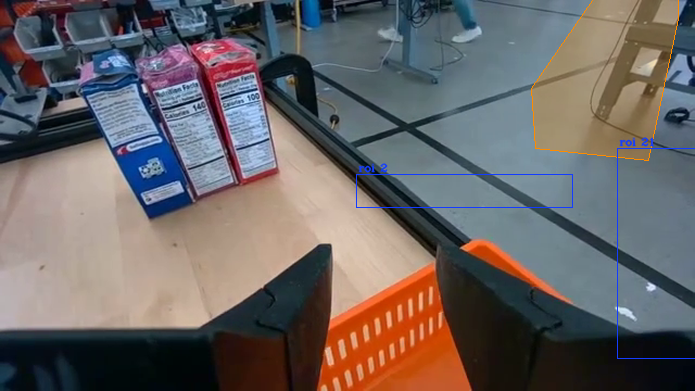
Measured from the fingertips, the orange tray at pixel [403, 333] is 100 mm away.
